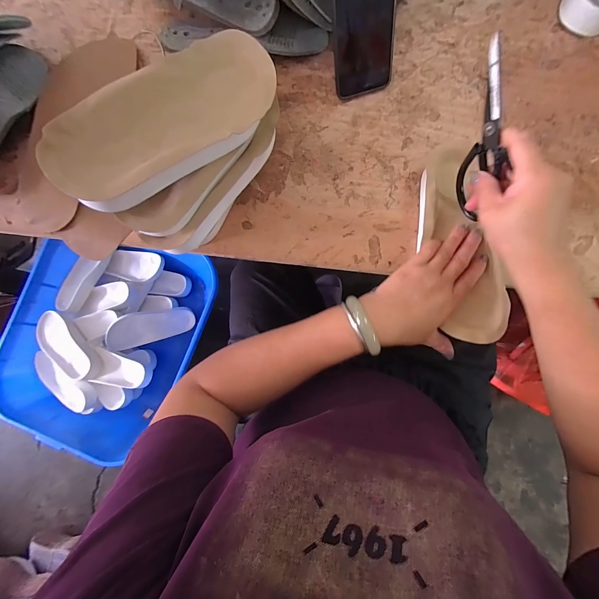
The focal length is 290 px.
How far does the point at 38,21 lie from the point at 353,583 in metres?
0.789

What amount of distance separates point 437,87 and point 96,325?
96.4 cm

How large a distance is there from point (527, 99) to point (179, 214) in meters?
0.499

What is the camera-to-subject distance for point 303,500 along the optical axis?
0.192 meters

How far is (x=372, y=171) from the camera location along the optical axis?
39.6 cm

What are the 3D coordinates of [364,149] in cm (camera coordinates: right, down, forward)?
(9.1, -21.0, 40.1)

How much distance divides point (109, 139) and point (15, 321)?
0.842m

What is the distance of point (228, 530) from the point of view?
177 mm

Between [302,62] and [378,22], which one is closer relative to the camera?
[378,22]

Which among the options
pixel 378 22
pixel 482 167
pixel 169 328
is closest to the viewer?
pixel 482 167

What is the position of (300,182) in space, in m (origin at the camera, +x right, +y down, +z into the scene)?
(0.002, -0.163, 0.398)

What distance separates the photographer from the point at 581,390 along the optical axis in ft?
0.885

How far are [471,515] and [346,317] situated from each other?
18.5 centimetres

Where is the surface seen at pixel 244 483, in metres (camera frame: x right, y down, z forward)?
(-0.039, 0.129, 0.201)

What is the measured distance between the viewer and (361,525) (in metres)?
0.186

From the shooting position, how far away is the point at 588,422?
0.270m

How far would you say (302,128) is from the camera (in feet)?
1.338

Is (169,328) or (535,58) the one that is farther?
(169,328)

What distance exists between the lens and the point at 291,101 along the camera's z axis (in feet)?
1.358

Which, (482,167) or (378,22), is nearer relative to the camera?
(482,167)

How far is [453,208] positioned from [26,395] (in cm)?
112.9

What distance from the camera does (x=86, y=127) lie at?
0.803 ft

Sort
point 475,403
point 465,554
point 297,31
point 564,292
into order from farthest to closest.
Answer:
point 475,403 → point 297,31 → point 564,292 → point 465,554
